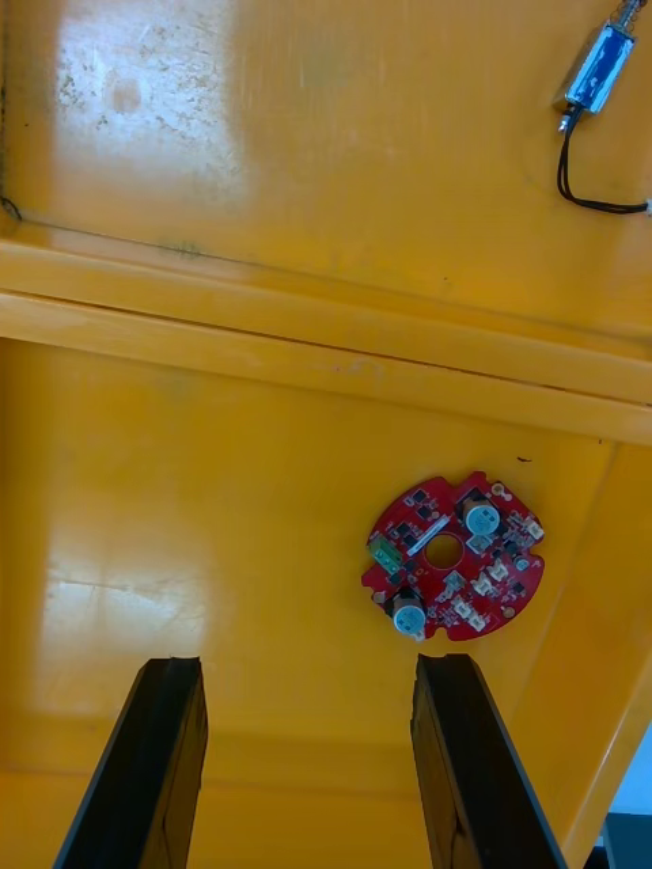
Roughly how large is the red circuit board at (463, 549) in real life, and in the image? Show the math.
Actual size ≈ 7.5 cm
Endpoints: (413, 601), (516, 497)
Size in pixels = √((516 - 413)² + (601 - 497)²) = 146 px
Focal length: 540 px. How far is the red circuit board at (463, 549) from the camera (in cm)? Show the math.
Distance from the camera = focal length · actual size / size in pixels = 540 · 7.5 / 146 = 27.7 cm
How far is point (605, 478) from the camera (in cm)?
27.8
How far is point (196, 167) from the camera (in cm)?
22.3
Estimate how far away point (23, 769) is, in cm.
31.8
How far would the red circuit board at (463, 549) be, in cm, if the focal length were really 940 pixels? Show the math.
Distance from the camera = focal length · actual size / size in pixels = 940 · 7.5 / 146 = 48.3 cm
